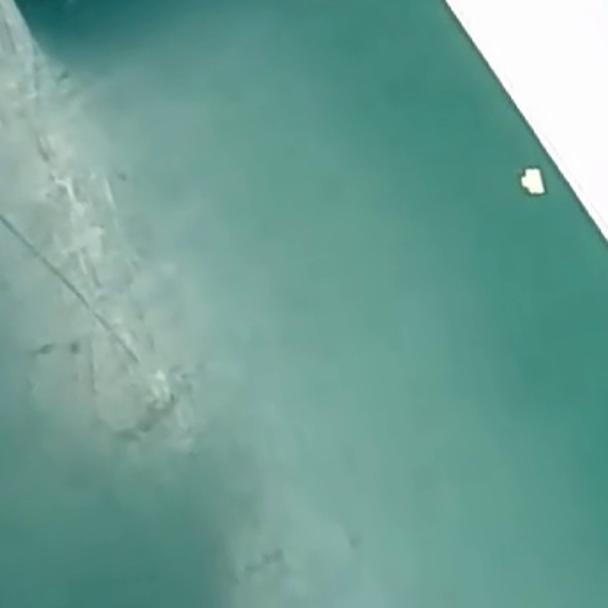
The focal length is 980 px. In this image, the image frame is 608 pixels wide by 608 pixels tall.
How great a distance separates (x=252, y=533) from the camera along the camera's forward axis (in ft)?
0.83

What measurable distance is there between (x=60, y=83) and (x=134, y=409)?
0.307ft

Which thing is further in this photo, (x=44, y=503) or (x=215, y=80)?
(x=215, y=80)

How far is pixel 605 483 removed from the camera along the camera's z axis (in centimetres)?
26.6

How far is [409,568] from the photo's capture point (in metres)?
0.26

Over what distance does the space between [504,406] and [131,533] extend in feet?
0.32

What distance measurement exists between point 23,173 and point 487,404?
5.34 inches

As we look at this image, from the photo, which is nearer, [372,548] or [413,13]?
[372,548]

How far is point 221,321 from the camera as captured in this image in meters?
0.26

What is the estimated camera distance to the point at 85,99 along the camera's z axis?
26.9 centimetres

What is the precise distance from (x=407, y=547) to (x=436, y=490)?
0.01m

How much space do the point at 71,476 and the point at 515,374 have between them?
116 millimetres

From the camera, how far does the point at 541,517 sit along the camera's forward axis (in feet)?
0.86

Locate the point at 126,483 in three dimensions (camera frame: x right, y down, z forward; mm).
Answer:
(-45, 44, 252)

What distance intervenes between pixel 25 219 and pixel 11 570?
88 mm

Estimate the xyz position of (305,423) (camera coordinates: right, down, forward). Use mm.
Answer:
(0, 29, 258)

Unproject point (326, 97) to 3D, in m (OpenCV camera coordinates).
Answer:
(0.007, -0.058, 0.277)

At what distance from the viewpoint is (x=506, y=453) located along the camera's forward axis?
263 mm

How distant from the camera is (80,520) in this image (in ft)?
0.82

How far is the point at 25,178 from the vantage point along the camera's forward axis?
0.857ft
